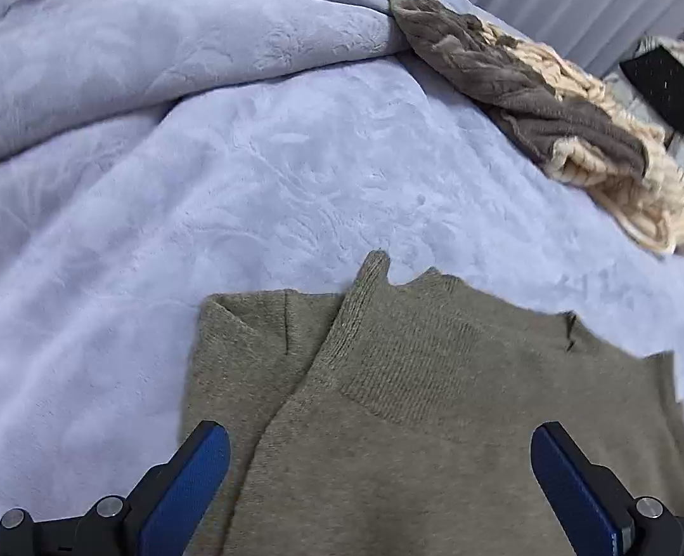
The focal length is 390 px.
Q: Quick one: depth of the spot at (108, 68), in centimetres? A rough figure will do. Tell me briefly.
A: The range from the camera to the spot at (108, 68) is 19 cm.
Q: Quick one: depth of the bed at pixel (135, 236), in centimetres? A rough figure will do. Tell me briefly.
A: The range from the camera to the bed at pixel (135, 236) is 18 cm.
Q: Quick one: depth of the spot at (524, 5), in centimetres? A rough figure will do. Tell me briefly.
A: The range from the camera to the spot at (524, 5) is 115 cm.
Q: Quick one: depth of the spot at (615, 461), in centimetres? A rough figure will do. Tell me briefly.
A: The range from the camera to the spot at (615, 461) is 20 cm.
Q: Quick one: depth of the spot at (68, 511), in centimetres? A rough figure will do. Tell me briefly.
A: The range from the camera to the spot at (68, 511) is 10 cm.
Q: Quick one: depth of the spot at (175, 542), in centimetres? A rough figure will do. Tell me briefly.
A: The range from the camera to the spot at (175, 542) is 7 cm.
